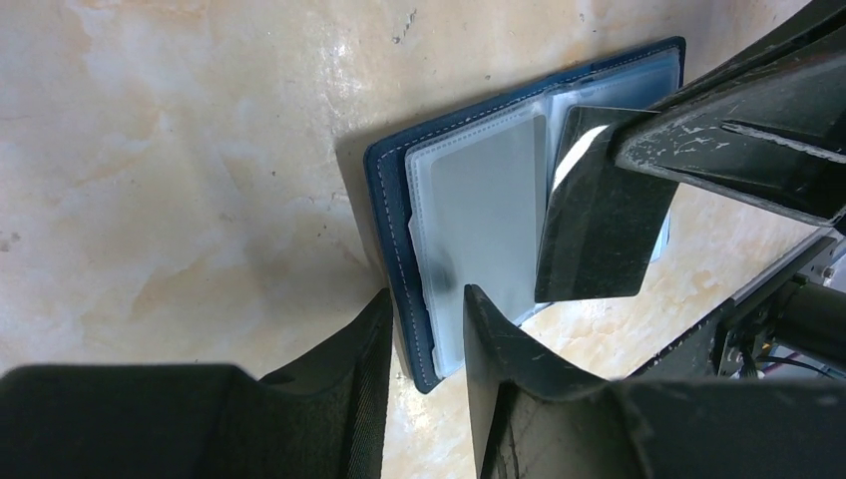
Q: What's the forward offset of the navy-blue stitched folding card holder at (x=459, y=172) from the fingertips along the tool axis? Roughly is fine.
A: 3 cm
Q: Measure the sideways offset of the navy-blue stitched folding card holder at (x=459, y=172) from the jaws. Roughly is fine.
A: right by 1 cm
